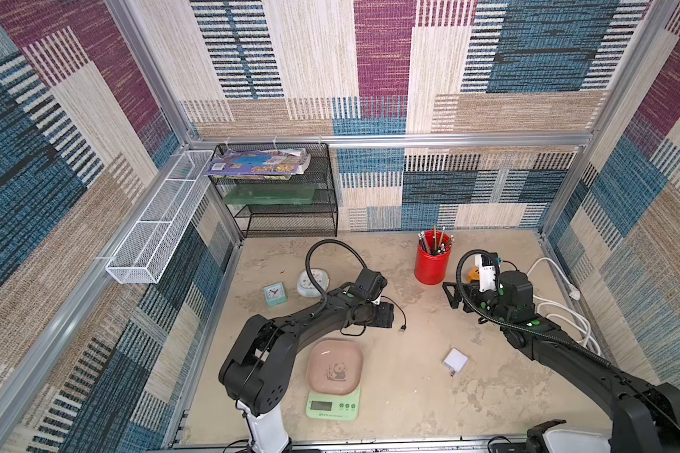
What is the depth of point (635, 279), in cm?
84.2
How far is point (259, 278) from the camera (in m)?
1.124
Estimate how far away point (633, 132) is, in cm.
83.0
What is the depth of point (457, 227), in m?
1.270
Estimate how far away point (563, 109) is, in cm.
91.1
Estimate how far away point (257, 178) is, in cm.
80.6
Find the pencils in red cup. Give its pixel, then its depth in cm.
(434, 245), 103.6 cm
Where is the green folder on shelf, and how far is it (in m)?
(240, 193), 1.013 m
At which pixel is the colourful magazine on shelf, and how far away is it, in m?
(260, 162), 0.843 m
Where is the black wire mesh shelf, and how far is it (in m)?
(305, 202), 0.962 m
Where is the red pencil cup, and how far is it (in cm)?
(430, 272), 103.7 cm
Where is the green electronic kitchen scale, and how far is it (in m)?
(348, 405), 0.818 m
